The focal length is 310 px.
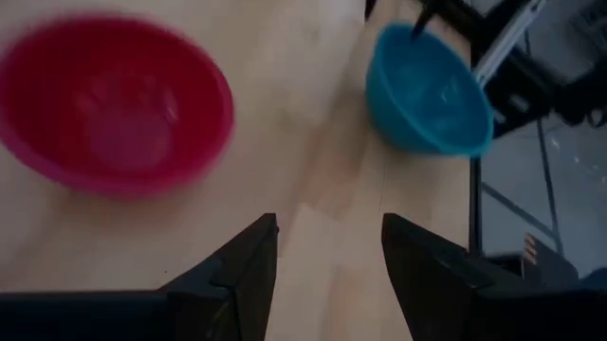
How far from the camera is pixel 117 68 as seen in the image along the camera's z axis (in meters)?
0.202

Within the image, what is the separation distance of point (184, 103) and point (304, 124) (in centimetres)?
11.8

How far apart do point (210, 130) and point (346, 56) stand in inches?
9.34

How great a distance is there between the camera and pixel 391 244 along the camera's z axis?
0.093 metres

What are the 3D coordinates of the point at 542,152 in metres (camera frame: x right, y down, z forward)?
(2.011, -0.180, 2.577)

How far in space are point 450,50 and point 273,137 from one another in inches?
10.01

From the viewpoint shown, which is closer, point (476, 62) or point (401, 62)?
point (401, 62)

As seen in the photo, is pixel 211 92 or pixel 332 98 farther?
pixel 332 98

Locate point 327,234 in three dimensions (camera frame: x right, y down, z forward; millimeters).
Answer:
(19, 53, 264)

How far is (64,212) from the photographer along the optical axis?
0.180m

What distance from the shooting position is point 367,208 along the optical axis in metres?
0.297

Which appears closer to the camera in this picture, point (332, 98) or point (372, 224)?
point (372, 224)

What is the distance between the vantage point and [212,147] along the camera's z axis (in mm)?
188

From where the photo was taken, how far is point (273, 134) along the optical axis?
0.276 m

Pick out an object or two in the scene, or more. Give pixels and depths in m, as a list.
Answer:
- magenta pink bowl [113, 104]: 0.206 m

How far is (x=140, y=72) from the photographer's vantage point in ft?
0.689

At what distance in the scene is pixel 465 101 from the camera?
36.9cm

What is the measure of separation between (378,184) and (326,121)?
0.084 m
